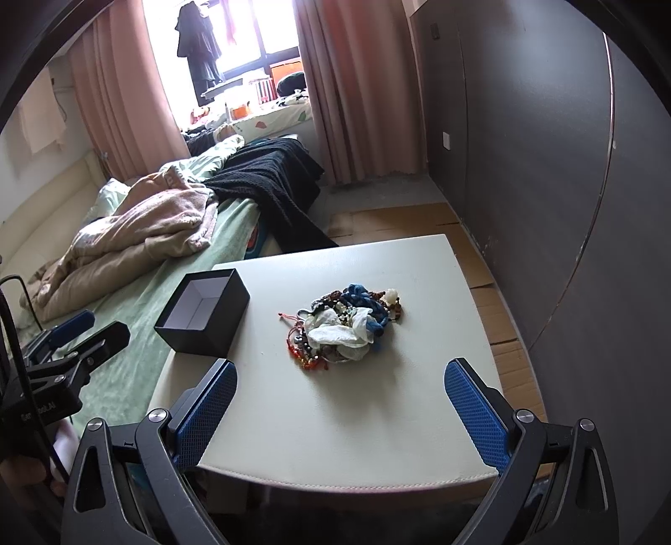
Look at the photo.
**How far from the camera would you say the floor at (399, 221) is (millimetres)?**
Approx. 1264 mm

**depth from camera for the point at (380, 212)
Use millimetres.**
Approx. 1355 mm

**Estimate the camera's range to the point at (329, 157). Use millimetres.**
Approx. 1499 mm

**Next: the point at (286, 154) or the point at (341, 421), which is closer to the camera?**
The point at (341, 421)

**Looking at this photo, is the point at (206, 165) farther from the camera than the point at (476, 342)?**
Yes

**What is the depth value of the point at (286, 420) (millimetres)?**
Approx. 239 mm

**Now find how far the point at (380, 212) is from the floor at (399, 221). Use millimetres.**
Approx. 141 mm

